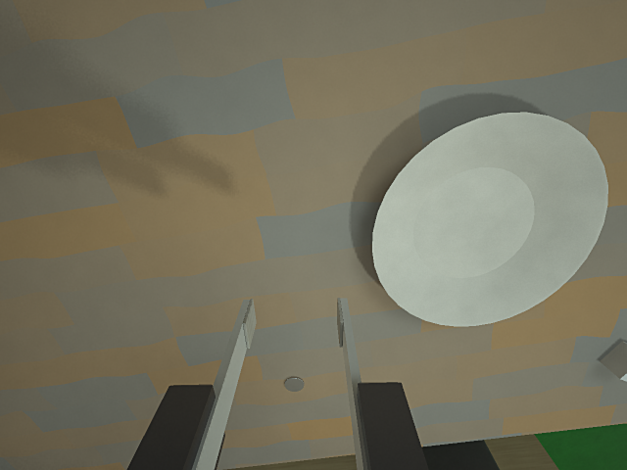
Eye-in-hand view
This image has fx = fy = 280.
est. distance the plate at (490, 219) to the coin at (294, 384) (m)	0.230
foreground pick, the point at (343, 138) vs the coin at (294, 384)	point at (343, 138)
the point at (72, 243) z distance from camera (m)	0.219
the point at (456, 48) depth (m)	0.171
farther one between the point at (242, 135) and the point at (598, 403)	point at (598, 403)
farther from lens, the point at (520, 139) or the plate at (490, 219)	plate at (490, 219)
